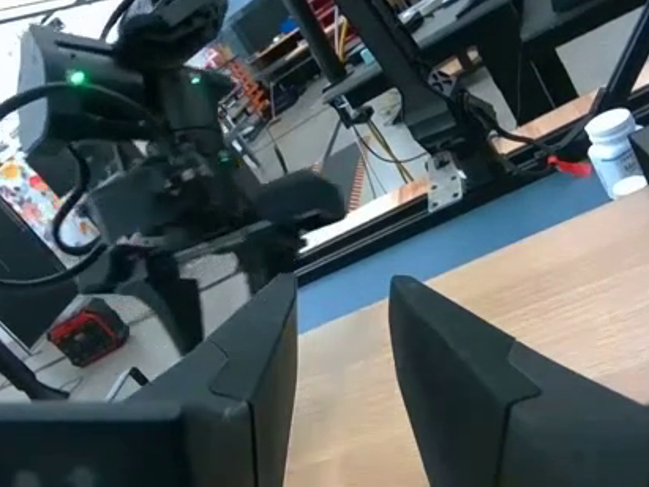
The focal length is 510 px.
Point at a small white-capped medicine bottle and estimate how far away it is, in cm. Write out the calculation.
Pixel: (611, 128)
Edge pixels: (607, 112), (618, 180)
Span in pixels = √((618 - 607)² + (180 - 112)²) = 69 px
Physical span ≈ 6.7 cm
Depth = focal length × physical span / span in pixels = 510 × 6.7 / 69 = 49.5 cm
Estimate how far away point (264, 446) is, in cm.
6.4
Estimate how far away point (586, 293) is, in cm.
23.6
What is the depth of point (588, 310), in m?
0.228
